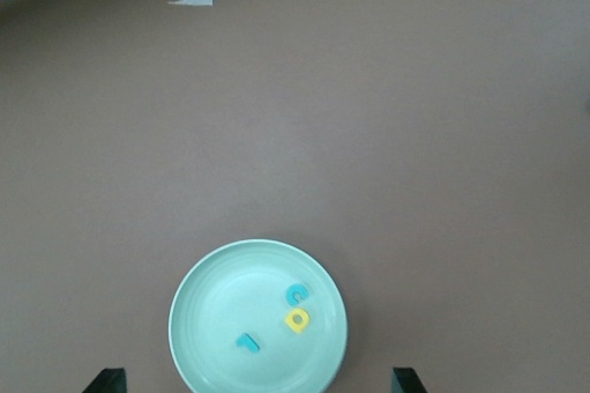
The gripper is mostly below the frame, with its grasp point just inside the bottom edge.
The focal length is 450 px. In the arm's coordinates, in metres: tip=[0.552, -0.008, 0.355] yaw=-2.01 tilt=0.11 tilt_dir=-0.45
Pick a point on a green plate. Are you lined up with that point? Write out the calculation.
Green plate: at (210, 360)
Going straight down, the gripper lands at: (280, 270)
Offset right in the image: about -0.082 m
Offset up in the image: about -0.100 m
Image right, in the arm's axes = (cos(yaw), sin(yaw)) = (cos(-2.01), sin(-2.01)) = (-0.425, -0.905)
Image up, in the arm's axes = (-sin(yaw), cos(yaw)) = (0.905, -0.425)
Move = offset right * image right + offset up * image up = -0.082 * (-0.425, -0.905) + (-0.100) * (0.905, -0.425) = (-0.056, 0.117) m
Goal = tip + move = (0.552, -0.008) + (-0.056, 0.117) = (0.496, 0.109) m
Distance to move = sqrt((-0.056)^2 + 0.117^2) = 0.130 m
Lined up (within 0.02 m)? 0.130 >= 0.02, so no
